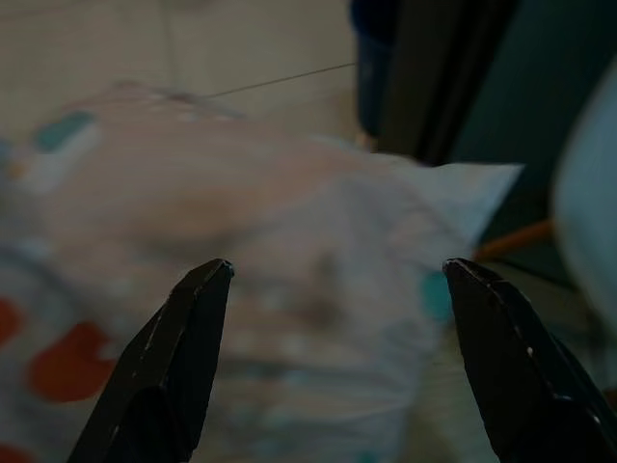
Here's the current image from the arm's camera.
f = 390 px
* **depth of the spot at pixel (494, 362):** 8.3 centimetres
* **closest to lens, the spot at pixel (498, 301) or the spot at pixel (473, 211):** the spot at pixel (498, 301)
* **farther item, the spot at pixel (193, 291) vs the spot at pixel (384, 439):** the spot at pixel (384, 439)
* **depth order the spot at pixel (310, 399) vs the spot at pixel (304, 104) - farther:** the spot at pixel (304, 104)
